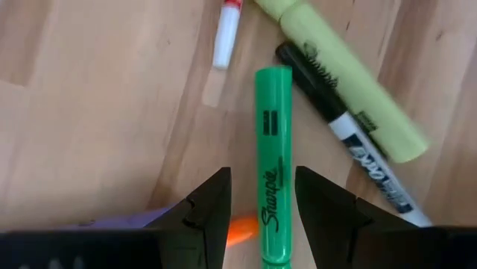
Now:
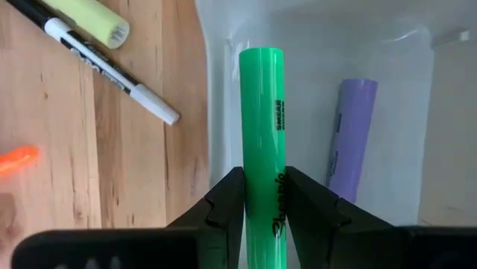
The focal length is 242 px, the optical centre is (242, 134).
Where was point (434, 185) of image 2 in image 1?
out of view
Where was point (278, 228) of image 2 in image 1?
moved
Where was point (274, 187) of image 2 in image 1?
moved
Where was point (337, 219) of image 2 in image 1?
on the gripper
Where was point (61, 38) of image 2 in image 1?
[352, 136]
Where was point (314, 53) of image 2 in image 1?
out of view
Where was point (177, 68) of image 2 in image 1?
[449, 196]
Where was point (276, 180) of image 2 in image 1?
moved
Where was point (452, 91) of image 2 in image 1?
out of view
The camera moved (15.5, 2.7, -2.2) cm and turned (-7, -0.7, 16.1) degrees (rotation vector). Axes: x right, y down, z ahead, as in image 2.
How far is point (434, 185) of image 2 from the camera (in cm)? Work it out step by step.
In image 1: out of view, so can't triangulate
Estimated depth ~ 14.1 cm
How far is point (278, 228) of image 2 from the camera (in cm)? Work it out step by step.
In image 1: it moved, so can't triangulate
Estimated depth ~ 9.4 cm
